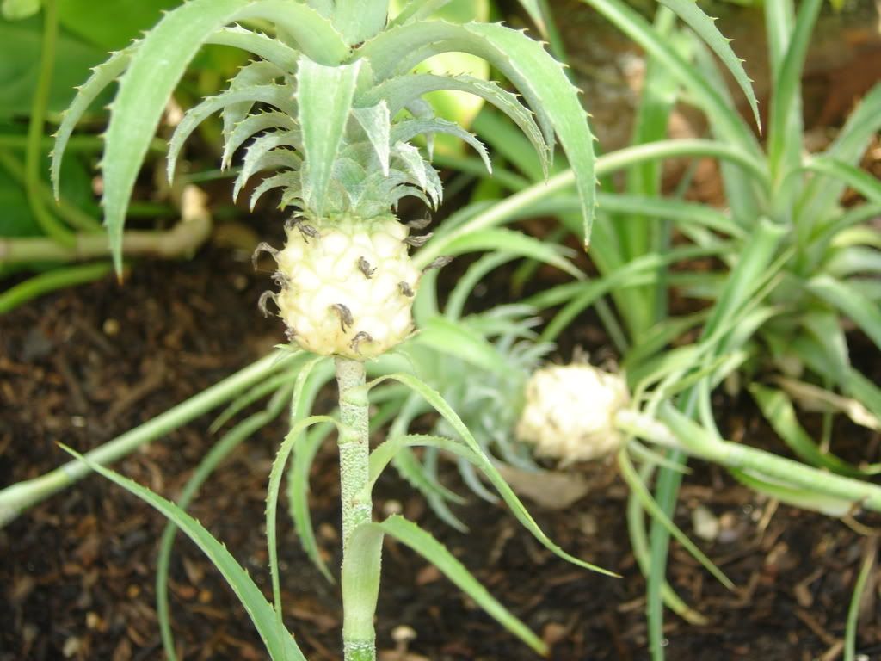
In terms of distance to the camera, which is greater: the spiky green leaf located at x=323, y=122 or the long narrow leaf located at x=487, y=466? Seen from the camera, of the spiky green leaf located at x=323, y=122 and the long narrow leaf located at x=487, y=466 the further one is the long narrow leaf.
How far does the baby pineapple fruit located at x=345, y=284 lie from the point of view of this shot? The distance from the camera to the baby pineapple fruit located at x=345, y=284 is 50.5 cm.
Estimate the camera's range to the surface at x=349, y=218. Looking through the camera, the surface at x=349, y=218 is about 51.4 cm away.
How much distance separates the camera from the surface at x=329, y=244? The surface at x=329, y=244 sits 50.9 cm from the camera.
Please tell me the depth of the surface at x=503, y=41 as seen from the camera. From where the picture was taken, the surface at x=503, y=41 is about 46.0 cm away.
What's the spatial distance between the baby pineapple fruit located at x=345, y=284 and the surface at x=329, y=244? The 3D distance between the baby pineapple fruit located at x=345, y=284 and the surface at x=329, y=244 comes to 1.6 cm.
